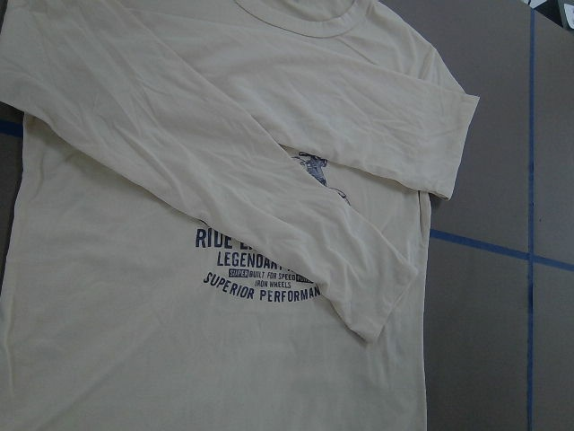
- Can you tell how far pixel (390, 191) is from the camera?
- About 469 millimeters.
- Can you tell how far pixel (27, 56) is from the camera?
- About 321 millimeters.
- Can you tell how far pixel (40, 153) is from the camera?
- About 317 millimeters.
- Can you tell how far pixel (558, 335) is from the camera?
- About 580 millimeters.
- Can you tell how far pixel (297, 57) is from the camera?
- About 433 millimeters.
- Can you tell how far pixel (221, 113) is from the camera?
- About 384 millimeters.
